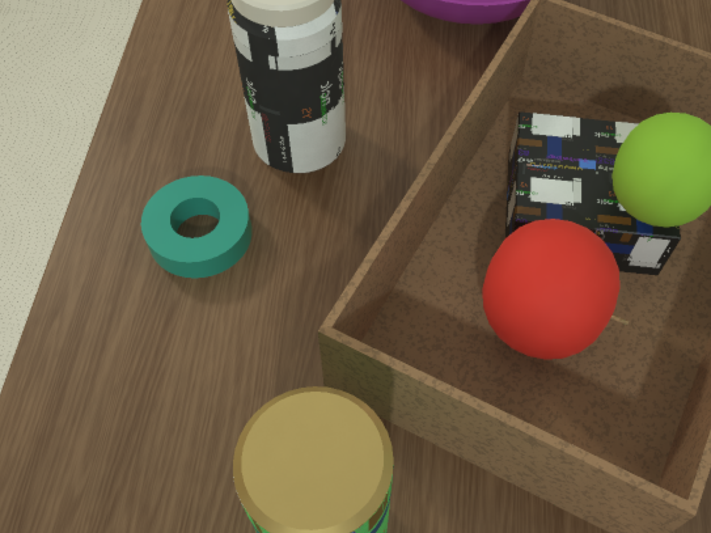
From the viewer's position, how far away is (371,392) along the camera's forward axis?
427mm

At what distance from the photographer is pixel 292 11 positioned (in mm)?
428

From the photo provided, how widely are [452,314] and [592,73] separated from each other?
8.52 inches

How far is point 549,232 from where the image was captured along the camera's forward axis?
421 mm

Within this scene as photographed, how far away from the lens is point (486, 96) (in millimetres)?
505

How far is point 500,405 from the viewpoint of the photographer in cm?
45.1

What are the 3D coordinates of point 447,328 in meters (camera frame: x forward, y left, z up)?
(0.478, -0.057, -0.038)

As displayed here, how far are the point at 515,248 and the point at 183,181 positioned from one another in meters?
0.229

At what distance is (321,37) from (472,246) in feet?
0.540

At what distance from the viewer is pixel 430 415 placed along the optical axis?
1.349ft

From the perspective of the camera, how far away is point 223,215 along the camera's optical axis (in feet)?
1.659

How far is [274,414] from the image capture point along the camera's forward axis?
0.324 m

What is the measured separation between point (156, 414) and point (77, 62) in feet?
4.594

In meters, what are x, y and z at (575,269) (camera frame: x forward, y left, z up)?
(0.407, -0.117, -0.001)

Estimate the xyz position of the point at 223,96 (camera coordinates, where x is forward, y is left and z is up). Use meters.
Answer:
(0.587, 0.099, 0.127)

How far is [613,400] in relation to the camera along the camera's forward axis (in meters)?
0.451
